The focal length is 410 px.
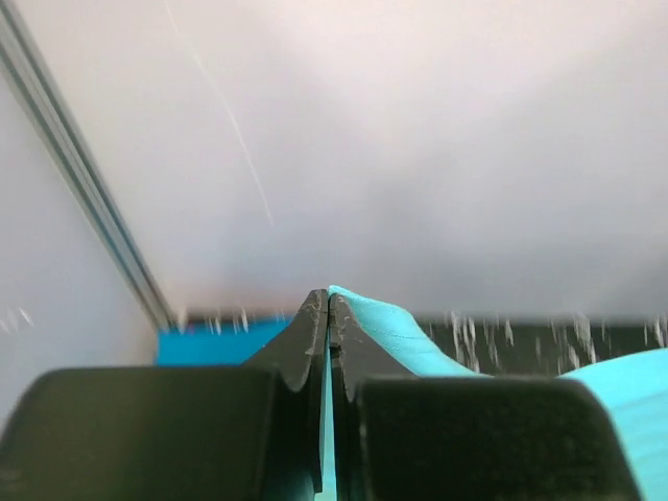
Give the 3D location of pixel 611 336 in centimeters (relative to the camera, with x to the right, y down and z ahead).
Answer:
(48.4, 14.5, 70.7)

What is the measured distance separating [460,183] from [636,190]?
22.9 cm

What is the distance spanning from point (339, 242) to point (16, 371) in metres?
0.419

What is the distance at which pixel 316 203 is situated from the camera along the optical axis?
56.0 cm

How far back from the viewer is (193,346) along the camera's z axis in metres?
0.637

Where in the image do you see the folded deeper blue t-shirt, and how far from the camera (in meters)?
(209, 342), 0.640 meters

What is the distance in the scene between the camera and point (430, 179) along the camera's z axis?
52.3cm

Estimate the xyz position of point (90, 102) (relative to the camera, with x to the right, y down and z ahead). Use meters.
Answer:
(-0.281, -0.173, 0.461)

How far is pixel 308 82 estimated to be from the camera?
0.436 meters

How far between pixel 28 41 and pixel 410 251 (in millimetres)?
521

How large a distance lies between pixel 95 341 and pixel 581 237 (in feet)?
2.326

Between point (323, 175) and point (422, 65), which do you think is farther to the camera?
point (323, 175)

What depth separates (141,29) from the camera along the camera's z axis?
1.315 ft

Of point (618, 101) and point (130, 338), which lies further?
point (130, 338)

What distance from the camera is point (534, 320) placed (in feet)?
2.405

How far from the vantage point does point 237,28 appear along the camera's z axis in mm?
397

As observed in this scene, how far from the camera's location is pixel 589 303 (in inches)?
27.68
